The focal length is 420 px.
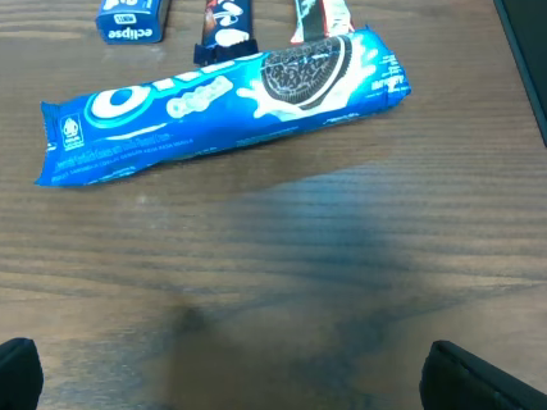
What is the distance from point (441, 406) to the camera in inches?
3.57

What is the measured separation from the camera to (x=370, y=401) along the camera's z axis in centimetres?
16.7

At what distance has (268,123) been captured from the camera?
201 mm

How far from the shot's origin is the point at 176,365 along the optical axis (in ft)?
0.56

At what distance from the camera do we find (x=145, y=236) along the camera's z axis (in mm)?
199

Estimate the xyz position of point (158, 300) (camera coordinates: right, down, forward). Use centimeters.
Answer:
(-5.2, 4.3, 18.3)

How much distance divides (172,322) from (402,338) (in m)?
0.10

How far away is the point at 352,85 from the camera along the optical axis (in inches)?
7.97

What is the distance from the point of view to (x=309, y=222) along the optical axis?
0.20 metres

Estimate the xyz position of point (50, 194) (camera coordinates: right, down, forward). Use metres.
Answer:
(-0.118, -0.006, 0.208)

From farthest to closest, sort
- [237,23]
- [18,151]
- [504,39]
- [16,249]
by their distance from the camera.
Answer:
[504,39] → [237,23] → [18,151] → [16,249]

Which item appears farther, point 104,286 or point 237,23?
point 237,23

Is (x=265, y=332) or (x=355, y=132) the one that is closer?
(x=265, y=332)

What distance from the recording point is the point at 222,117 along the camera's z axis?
192 mm

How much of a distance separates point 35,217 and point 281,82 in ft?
0.46

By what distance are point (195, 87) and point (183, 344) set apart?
0.12 meters

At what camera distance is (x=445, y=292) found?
190 mm

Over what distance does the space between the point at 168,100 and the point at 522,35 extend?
0.21 meters

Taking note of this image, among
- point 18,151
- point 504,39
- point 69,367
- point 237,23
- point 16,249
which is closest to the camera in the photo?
point 69,367

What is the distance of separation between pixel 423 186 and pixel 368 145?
35 millimetres

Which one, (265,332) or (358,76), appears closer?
(265,332)

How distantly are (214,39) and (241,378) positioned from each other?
18.6 centimetres

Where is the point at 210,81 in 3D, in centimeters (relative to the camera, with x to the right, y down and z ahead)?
(-3.0, -5.8, 19.3)
